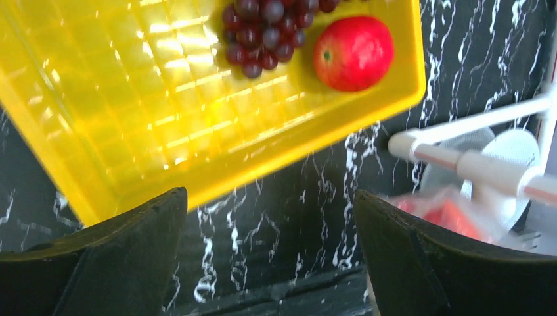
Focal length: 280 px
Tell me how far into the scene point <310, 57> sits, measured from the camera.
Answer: I'd say 32.5 centimetres.
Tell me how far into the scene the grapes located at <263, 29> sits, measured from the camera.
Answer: I'd say 25.7 centimetres.
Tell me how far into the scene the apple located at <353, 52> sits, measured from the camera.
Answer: I'd say 26.5 centimetres.
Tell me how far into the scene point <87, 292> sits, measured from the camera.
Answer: I'd say 6.9 centimetres.
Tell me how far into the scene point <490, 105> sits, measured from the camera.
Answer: I'd say 48.4 centimetres.
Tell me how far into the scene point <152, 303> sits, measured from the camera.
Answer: I'd say 10.7 centimetres.
